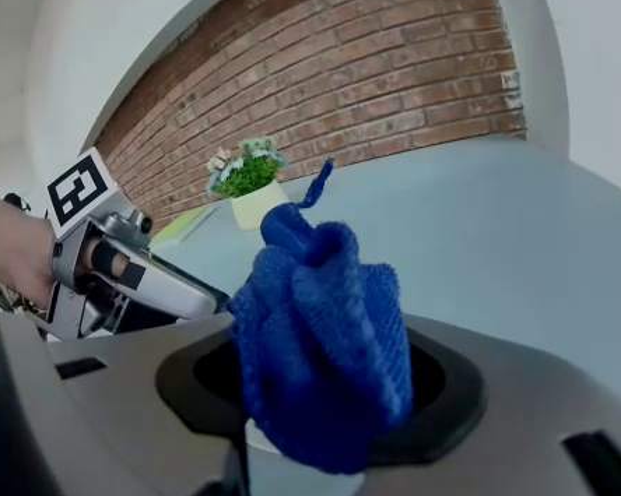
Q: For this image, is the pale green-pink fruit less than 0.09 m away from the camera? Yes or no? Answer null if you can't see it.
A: null
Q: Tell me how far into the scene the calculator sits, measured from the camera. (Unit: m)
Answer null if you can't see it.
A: null
Q: Is it more than 0.098 m from the camera to the cloth? Yes or no? Answer null if you can't see it.
A: No.
